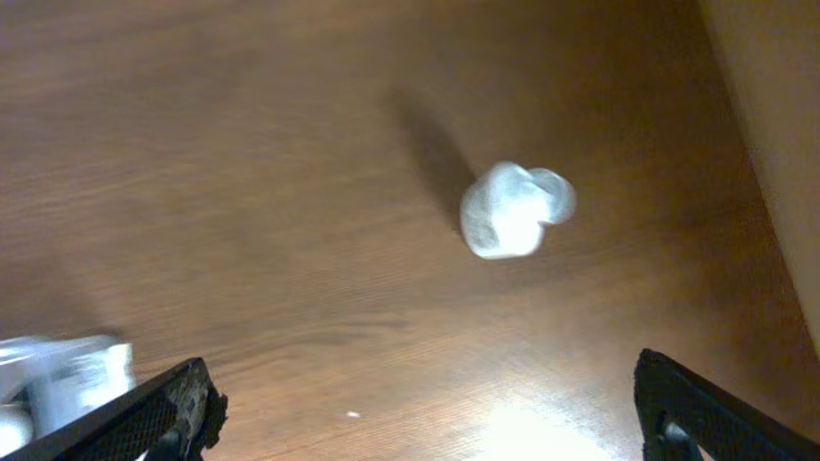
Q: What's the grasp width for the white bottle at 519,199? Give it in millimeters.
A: 61
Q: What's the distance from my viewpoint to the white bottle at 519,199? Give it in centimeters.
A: 26.4
